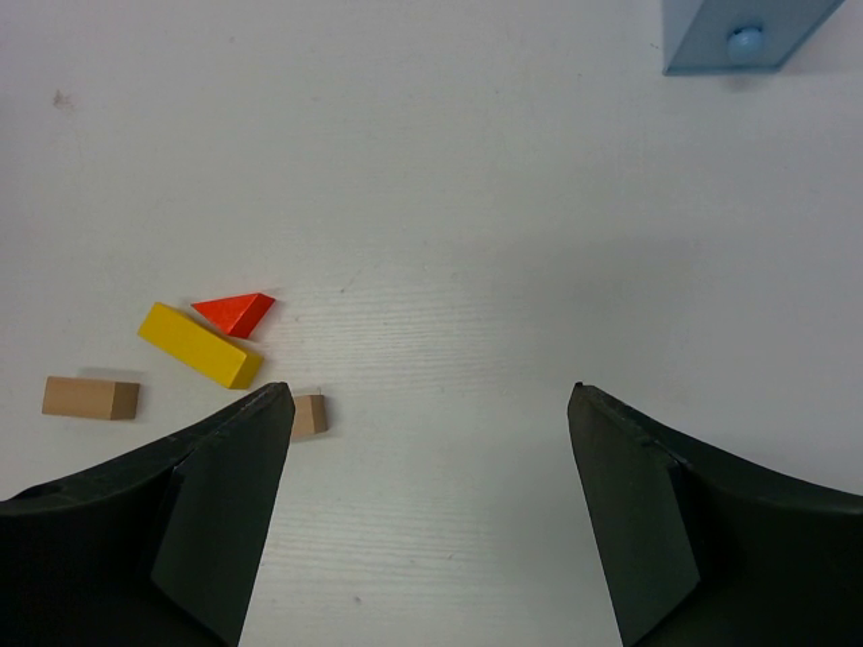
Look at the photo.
**In the horizontal range covered by the yellow bar near x=225, y=363 and the shorter tan block near x=70, y=396, is the yellow bar near x=225, y=363 at the left or right end?
A: left
B: right**
B

**Turning the picture a quarter turn clockwise, is the yellow bar near x=225, y=363 then below or above the shorter tan block near x=70, y=396?
A: below
B: above**
A

